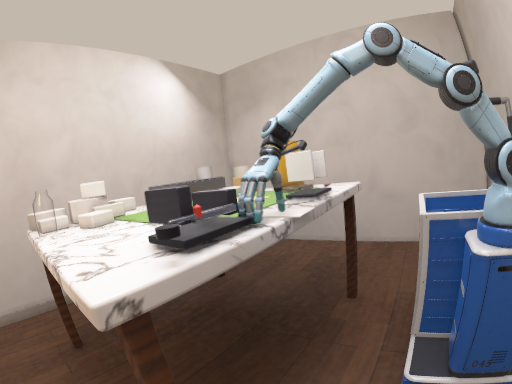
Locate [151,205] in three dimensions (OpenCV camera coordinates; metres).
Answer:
(-0.230, 0.030, 0.537)

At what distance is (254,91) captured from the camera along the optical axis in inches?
122.05

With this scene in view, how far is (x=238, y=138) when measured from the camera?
334.9 centimetres

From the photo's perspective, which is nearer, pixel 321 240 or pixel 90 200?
pixel 90 200

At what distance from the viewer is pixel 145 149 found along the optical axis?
2.443 meters

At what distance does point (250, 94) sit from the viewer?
10.305 ft

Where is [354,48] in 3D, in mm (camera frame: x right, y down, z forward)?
(275, -401, 611)

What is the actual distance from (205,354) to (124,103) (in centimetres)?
228.4

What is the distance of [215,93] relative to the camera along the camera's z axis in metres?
3.314

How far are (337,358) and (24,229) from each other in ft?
7.459

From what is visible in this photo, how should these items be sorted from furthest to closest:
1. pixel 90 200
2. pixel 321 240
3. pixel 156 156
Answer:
1. pixel 321 240
2. pixel 156 156
3. pixel 90 200

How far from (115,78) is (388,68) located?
271.6 cm

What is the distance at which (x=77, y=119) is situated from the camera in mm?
1840

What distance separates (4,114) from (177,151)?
186.6 centimetres

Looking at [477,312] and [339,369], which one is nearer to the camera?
[477,312]

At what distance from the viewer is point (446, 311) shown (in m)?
0.698

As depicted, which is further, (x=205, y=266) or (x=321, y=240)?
(x=321, y=240)

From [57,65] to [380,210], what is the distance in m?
3.399

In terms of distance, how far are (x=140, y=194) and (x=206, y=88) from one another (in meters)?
1.670

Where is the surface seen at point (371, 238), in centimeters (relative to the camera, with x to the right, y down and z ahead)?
(122.2, 49.2, 252.7)

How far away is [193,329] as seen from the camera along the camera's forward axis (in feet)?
4.492

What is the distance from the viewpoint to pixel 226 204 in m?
0.596

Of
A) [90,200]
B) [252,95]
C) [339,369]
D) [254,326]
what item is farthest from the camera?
[252,95]
